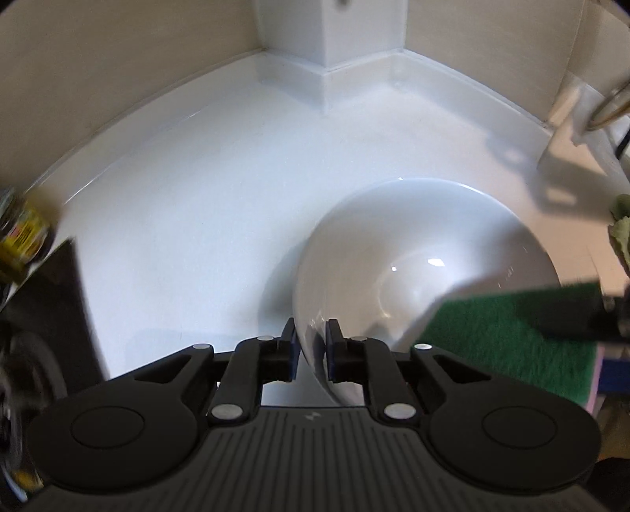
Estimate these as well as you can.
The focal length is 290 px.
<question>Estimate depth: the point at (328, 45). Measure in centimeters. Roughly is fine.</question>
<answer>28 cm</answer>
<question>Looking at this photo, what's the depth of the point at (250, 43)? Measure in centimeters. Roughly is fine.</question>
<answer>35 cm</answer>
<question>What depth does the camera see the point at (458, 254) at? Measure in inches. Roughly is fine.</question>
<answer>7 in</answer>
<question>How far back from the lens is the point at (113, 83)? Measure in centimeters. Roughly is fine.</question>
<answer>27 cm</answer>
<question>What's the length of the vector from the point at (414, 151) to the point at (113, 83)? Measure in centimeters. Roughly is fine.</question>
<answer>39 cm</answer>
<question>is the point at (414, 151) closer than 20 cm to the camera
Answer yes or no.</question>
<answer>No</answer>
